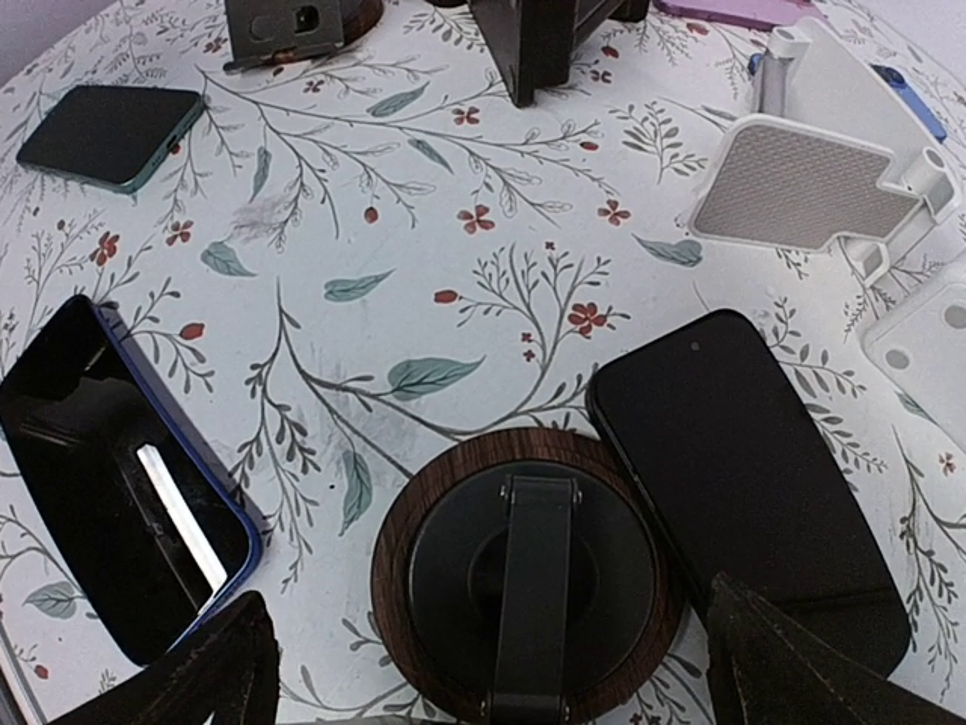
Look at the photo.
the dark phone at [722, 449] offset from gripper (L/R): 7.3 cm right
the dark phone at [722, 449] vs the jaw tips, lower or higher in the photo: higher
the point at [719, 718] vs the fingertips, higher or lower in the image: lower
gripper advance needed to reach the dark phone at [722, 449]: 6.0 cm
